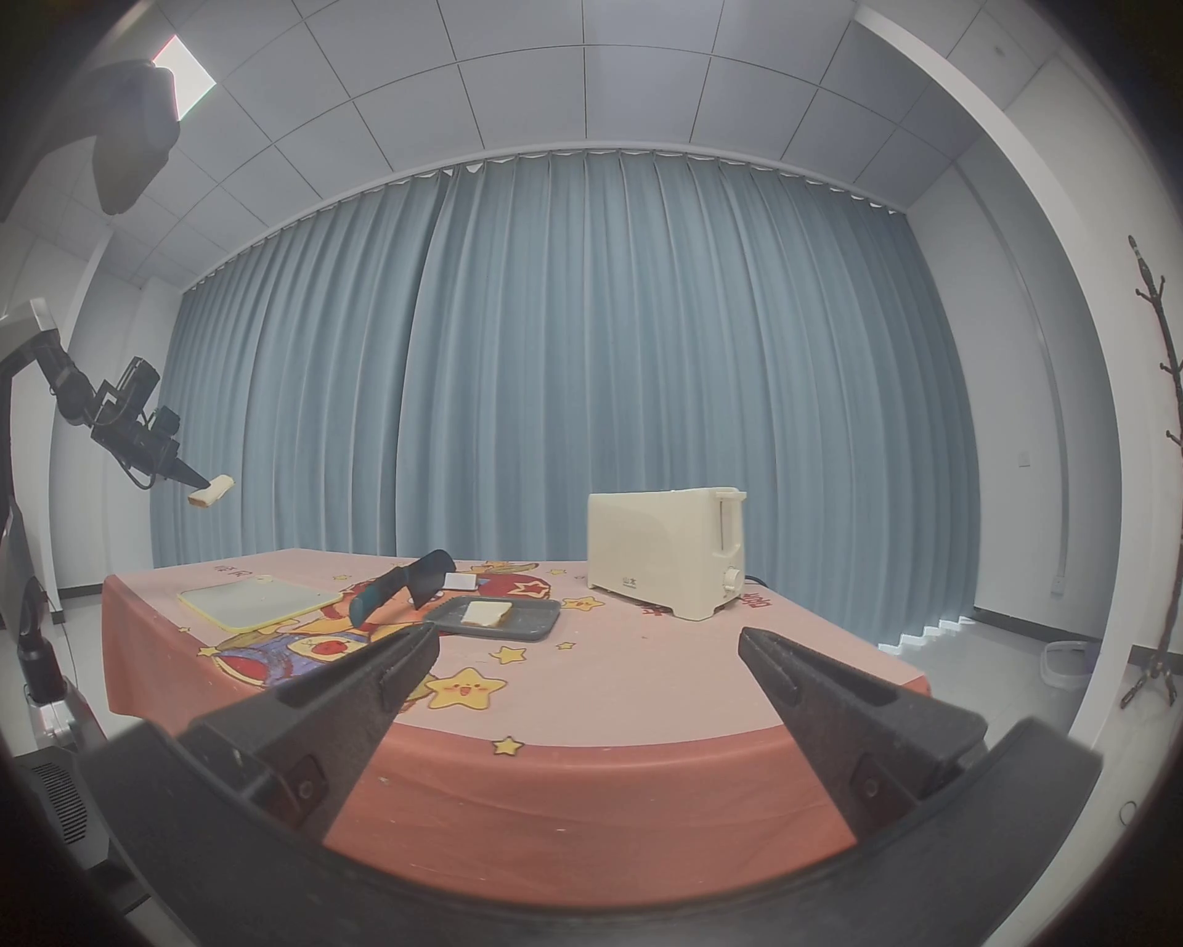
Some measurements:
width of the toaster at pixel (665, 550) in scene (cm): 14.9
